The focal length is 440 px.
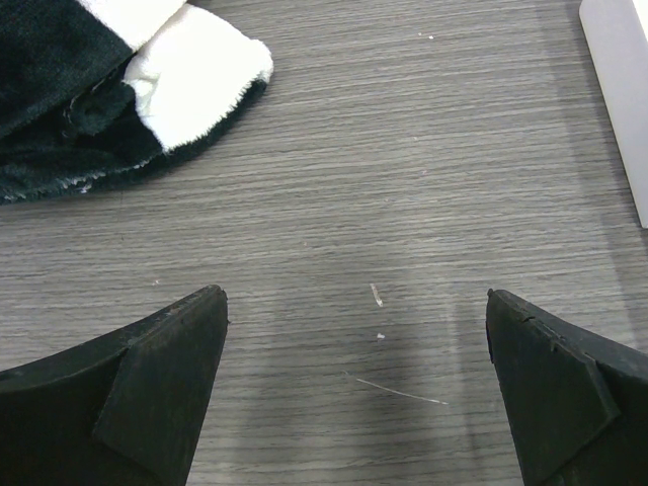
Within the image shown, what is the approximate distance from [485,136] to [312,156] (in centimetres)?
8.4

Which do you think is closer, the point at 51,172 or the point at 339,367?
the point at 339,367

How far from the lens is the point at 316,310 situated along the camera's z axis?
18.8cm

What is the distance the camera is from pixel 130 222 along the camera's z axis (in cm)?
22.0

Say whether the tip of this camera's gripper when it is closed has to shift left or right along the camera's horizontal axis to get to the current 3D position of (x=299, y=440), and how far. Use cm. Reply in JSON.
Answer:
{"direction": "left", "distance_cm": 2.0}

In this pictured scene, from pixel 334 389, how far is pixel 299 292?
0.044 meters

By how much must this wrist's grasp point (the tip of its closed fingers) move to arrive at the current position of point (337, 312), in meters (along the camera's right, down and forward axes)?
(-0.005, 0.011, 0.037)

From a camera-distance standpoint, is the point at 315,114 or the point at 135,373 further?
the point at 315,114

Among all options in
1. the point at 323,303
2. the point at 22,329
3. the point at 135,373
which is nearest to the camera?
the point at 135,373

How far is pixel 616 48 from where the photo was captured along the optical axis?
183mm

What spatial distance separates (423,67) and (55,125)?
18.0 cm

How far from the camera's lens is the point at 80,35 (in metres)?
0.195

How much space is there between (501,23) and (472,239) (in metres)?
0.127

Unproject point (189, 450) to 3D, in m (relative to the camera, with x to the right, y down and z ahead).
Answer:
(-0.036, 0.056, 0.121)

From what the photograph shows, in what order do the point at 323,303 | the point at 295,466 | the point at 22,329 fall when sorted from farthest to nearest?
the point at 22,329, the point at 323,303, the point at 295,466

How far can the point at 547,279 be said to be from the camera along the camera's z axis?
175 mm

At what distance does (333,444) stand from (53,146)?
0.599 feet

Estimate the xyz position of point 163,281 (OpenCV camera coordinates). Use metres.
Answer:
(-0.072, 0.018, 0.205)

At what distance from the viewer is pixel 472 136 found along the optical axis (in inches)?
8.08

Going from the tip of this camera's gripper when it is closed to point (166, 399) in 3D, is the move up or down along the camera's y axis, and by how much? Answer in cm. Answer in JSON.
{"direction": "down", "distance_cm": 1.8}

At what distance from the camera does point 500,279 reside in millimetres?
179

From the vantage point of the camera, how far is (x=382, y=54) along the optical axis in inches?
9.14

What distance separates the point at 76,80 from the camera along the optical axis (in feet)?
0.667

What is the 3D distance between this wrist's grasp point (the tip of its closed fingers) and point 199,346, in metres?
0.052

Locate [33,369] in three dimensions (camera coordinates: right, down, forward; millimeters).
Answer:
(-52, 23, 84)

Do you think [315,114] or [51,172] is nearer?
[51,172]
